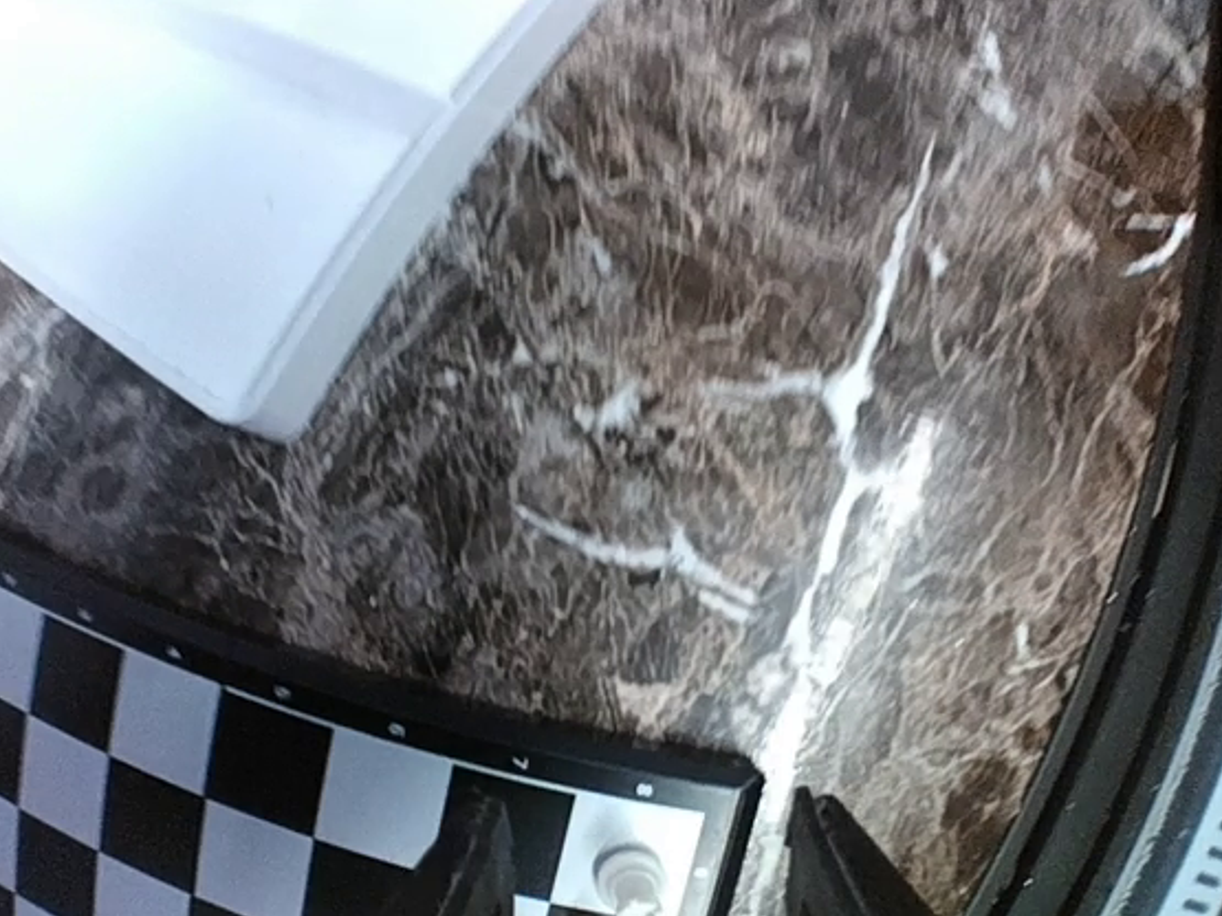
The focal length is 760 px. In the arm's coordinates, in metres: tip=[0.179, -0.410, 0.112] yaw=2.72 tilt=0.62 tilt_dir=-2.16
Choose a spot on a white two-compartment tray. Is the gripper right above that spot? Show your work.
White two-compartment tray: pixel (214, 128)
Spot straight below the gripper: (604, 712)
Error right in the image ~ -0.129 m
Error up in the image ~ 0.179 m
Image right, in the arm's axes = (cos(yaw), sin(yaw)) = (cos(2.72), sin(2.72)) = (-0.912, 0.409)
Image up, in the arm's axes = (-sin(yaw), cos(yaw)) = (-0.409, -0.912)
Move = error right * image right + error up * image up = -0.129 * (-0.912, 0.409) + 0.179 * (-0.409, -0.912) = (0.044, -0.216) m
New position = tip + move = (0.179, -0.410) + (0.044, -0.216) = (0.223, -0.626) m
Distance to move = sqrt(0.044**2 + (-0.216)**2) = 0.220 m
Lined up (within 0.02 m)? 0.220 >= 0.02, so no
